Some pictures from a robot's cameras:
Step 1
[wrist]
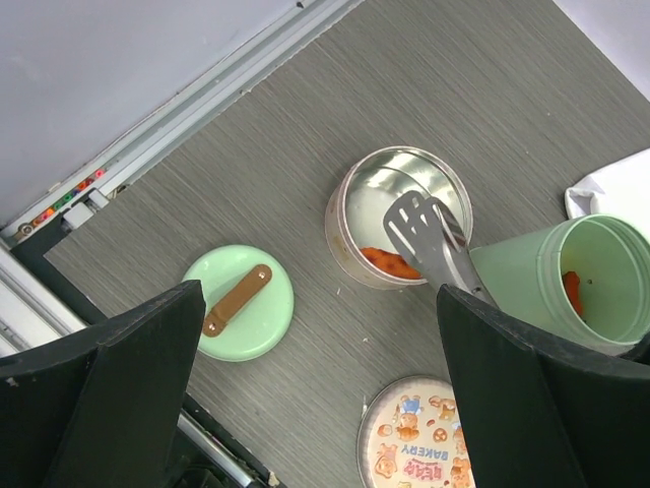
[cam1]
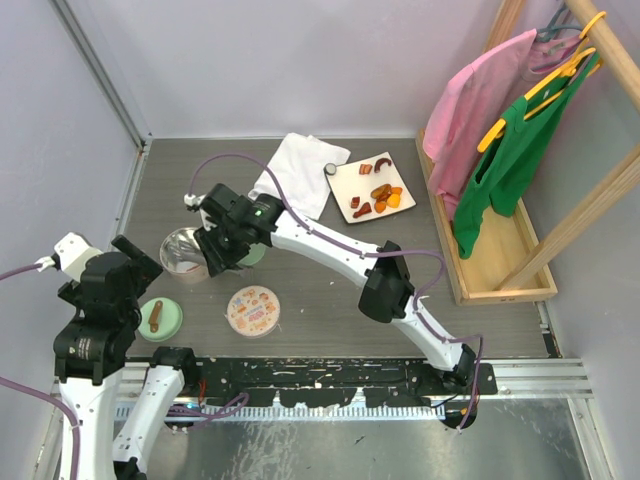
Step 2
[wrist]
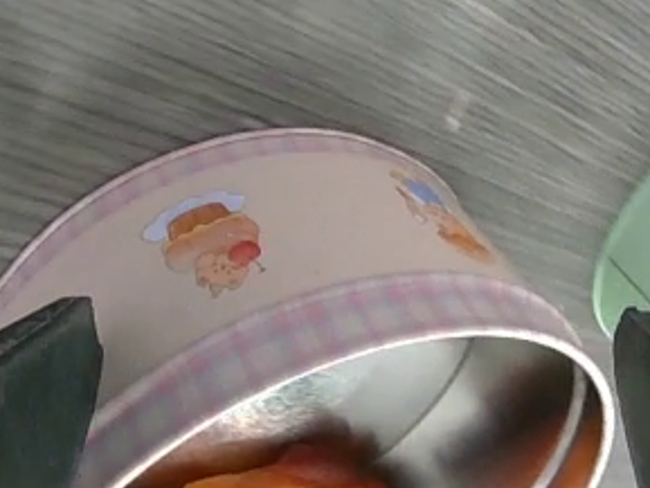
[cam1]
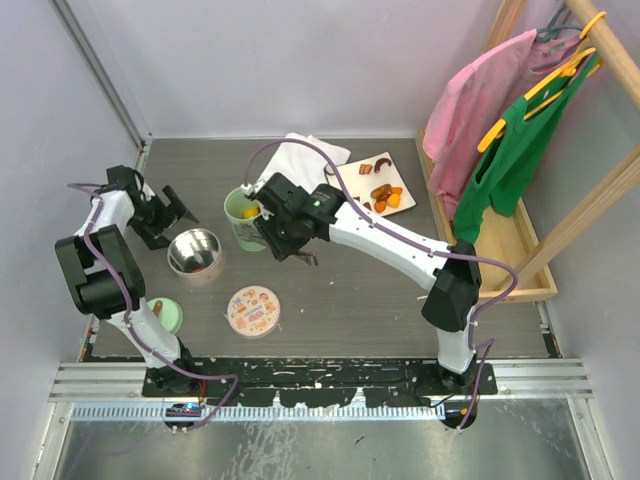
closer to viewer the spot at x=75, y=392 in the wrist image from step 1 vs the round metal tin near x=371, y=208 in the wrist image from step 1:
the spot at x=75, y=392 in the wrist image from step 1
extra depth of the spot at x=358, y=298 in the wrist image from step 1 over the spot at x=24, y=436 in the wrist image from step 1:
0.354 m
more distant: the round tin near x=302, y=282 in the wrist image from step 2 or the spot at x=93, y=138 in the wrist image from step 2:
the spot at x=93, y=138 in the wrist image from step 2
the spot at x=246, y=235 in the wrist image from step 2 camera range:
0.156 m
